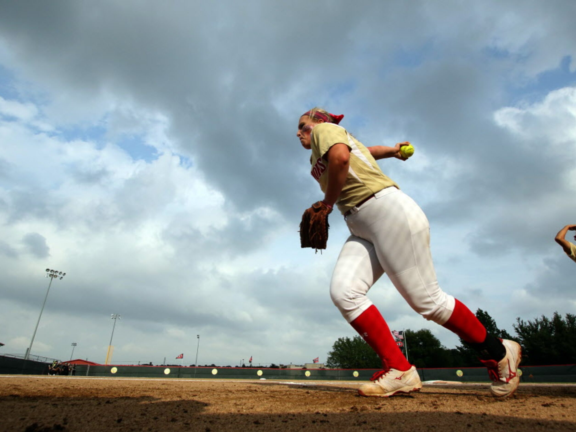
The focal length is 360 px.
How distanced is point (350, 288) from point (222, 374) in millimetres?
17324

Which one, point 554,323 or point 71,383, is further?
point 554,323

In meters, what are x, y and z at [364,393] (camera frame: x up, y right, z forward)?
(-1.25, 0.55, 2.48)

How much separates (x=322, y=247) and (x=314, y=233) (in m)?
0.14

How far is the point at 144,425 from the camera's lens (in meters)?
1.66

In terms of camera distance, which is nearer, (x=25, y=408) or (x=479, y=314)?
(x=25, y=408)

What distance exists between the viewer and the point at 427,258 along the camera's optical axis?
262cm

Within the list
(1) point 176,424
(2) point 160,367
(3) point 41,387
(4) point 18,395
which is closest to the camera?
(1) point 176,424

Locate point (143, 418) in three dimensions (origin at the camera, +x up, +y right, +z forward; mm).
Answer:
(-1001, -708, 1802)

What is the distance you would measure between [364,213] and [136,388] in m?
2.76

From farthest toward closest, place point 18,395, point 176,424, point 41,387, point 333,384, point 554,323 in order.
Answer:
point 554,323, point 333,384, point 41,387, point 18,395, point 176,424

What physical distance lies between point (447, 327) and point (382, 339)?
51 cm

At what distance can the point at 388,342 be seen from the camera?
2.65 meters

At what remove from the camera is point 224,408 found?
2.09m

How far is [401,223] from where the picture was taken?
8.48 feet

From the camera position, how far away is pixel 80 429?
1.54 m

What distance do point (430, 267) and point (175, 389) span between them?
8.64ft

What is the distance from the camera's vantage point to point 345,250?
2.95 m

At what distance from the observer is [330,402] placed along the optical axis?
2.32 metres

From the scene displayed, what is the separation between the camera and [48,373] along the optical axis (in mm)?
24663

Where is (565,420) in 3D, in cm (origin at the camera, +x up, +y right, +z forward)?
(-94, 128, 157)

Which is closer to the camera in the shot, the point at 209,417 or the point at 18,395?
the point at 209,417

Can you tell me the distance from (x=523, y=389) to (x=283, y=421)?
341 centimetres
